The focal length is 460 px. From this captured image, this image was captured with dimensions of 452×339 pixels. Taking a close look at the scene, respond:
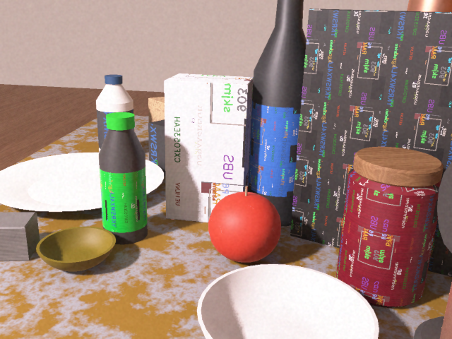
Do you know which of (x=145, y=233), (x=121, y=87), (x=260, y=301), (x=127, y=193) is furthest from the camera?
(x=121, y=87)

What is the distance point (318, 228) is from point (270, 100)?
15.8 cm

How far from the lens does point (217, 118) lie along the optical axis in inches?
21.03

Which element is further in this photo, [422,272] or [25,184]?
[25,184]

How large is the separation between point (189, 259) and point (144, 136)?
0.515 m

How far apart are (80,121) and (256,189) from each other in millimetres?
3440

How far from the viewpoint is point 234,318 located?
38.7 cm

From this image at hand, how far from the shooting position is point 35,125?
3.584m

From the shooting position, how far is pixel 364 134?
477 millimetres

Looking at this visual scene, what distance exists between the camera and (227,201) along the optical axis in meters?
0.475

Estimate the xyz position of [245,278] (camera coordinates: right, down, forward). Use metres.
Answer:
(0.017, 0.098, 0.412)

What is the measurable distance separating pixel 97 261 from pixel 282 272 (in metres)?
0.182

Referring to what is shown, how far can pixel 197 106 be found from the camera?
1.751 feet

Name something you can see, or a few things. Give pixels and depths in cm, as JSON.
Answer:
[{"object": "bowl", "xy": [76, 248], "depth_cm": 49.9}, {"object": "plate", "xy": [61, 183], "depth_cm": 68.3}]

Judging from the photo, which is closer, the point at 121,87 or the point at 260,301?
the point at 260,301

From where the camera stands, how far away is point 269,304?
1.335 ft

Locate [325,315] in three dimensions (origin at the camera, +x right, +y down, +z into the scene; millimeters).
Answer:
(84, 124, 392)

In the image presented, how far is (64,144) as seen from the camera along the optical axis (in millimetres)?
891
